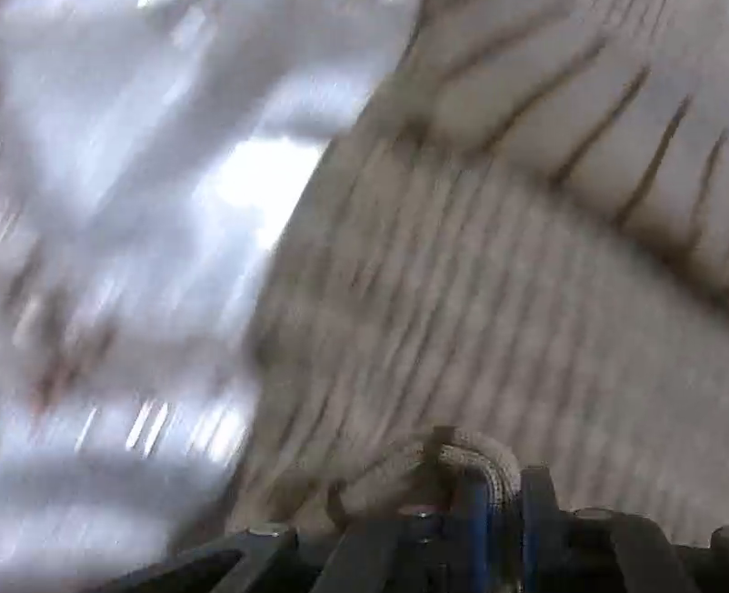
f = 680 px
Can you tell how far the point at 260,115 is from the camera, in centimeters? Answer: 25.2 cm.
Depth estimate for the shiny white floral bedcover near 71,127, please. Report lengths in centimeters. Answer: 22.6 cm.
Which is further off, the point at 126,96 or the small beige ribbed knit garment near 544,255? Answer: The small beige ribbed knit garment near 544,255.
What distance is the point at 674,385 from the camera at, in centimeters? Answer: 28.3 cm.
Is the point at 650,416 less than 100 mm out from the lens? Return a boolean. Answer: False
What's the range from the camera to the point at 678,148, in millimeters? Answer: 316 mm.
